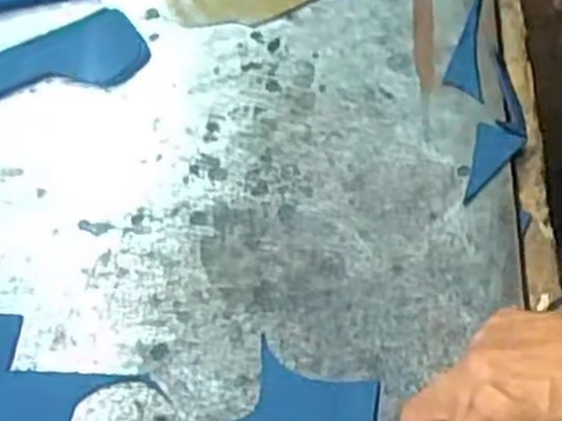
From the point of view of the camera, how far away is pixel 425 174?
1.675 ft

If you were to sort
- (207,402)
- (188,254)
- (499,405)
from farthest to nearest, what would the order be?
(188,254) > (207,402) > (499,405)

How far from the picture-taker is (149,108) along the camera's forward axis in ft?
1.837

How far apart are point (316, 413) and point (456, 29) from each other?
27.3cm

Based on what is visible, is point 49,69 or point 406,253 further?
point 49,69

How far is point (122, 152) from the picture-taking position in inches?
21.33

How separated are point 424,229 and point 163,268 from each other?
5.97 inches

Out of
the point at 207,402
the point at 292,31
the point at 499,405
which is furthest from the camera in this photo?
the point at 292,31

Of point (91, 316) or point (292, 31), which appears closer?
point (91, 316)

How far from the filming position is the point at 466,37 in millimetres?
556

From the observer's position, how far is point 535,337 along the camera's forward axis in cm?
37.8

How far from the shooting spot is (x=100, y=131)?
55.3 centimetres

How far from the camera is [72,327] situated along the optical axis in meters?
0.477

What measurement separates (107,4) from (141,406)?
29.8 centimetres

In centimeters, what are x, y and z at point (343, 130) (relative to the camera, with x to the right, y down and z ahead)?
(3.9, -5.0, 53.6)

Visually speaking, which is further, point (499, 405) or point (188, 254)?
point (188, 254)

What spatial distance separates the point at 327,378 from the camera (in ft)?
1.474

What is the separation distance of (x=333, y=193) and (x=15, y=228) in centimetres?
19.0

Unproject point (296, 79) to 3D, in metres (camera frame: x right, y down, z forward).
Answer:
(0.010, -0.085, 0.561)

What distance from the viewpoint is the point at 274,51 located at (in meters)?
0.573

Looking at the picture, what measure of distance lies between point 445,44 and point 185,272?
0.746 ft

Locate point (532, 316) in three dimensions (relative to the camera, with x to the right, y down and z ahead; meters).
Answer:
(0.118, 0.050, 0.393)

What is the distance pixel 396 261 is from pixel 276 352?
0.086 meters
